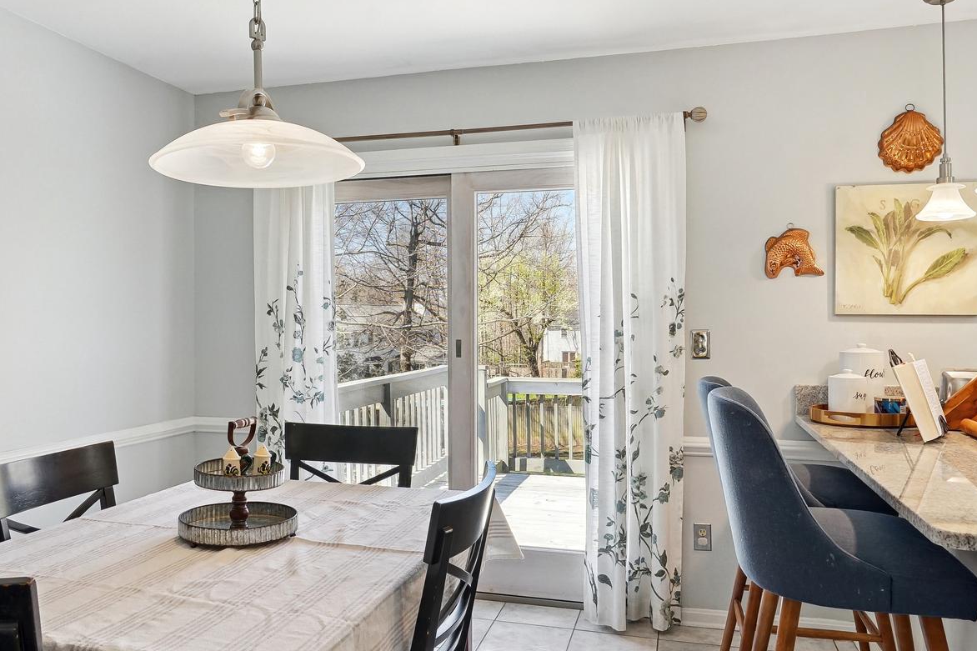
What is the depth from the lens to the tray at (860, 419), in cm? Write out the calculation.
Opposite edges: (808, 412), (912, 423)
Actual size across the line of sight ≈ 39.3 cm
Size in pixels = √((912 − 808)² + (423 − 412)²) = 105 px
Focal length ≈ 760 px
Depth = focal length × actual size ÷ size in pixels = 760 × 39.3 ÷ 105 = 284.5 cm
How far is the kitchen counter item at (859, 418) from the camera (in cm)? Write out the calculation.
Opposite edges: (808, 413), (911, 423)
Actual size across the line of sight ≈ 38.9 cm
Size in pixels = √((911 − 808)² + (423 − 413)²) = 103 px
Depth = focal length × actual size ÷ size in pixels = 760 × 38.9 ÷ 103 = 287.0 cm
